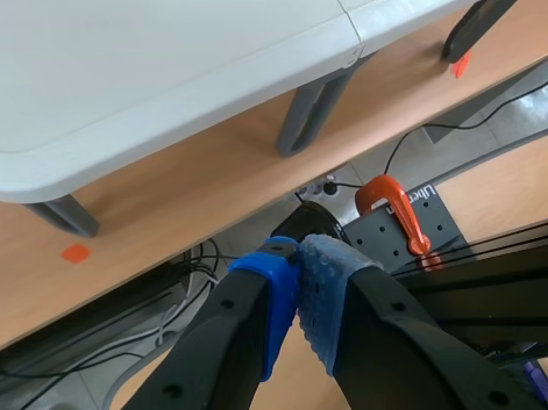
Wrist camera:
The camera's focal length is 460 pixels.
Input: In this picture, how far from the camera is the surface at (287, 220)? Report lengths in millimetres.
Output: 559 mm, roughly.
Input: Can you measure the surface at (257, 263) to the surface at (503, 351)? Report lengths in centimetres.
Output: Best guess: 35.2 cm.
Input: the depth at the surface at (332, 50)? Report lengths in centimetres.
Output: 31.2 cm from the camera.
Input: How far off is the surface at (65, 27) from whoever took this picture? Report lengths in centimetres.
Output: I'd say 28.8 cm.
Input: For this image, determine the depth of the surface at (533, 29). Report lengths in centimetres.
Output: The depth is 63.3 cm.
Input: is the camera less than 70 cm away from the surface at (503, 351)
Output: Yes.
